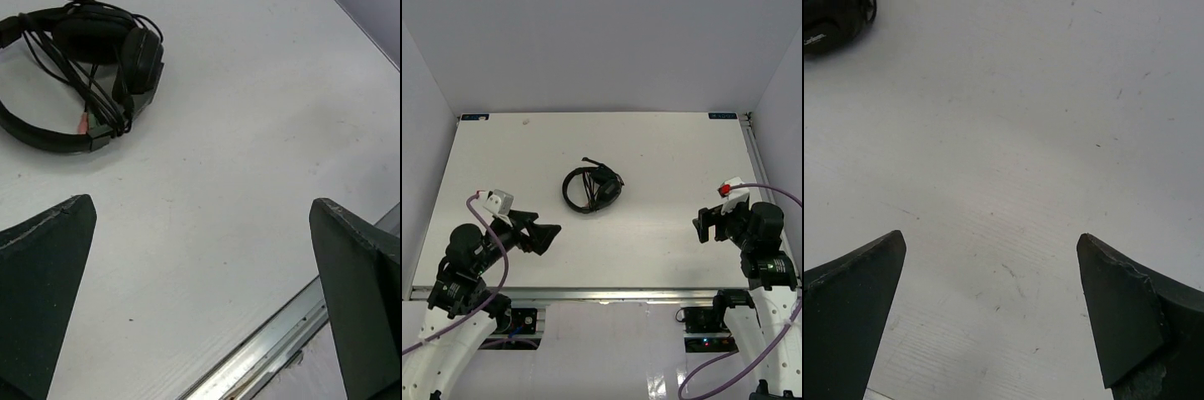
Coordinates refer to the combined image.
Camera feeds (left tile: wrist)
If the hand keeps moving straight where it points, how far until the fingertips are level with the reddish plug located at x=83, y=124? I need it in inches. 8.5 in.
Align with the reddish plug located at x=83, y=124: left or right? Left.
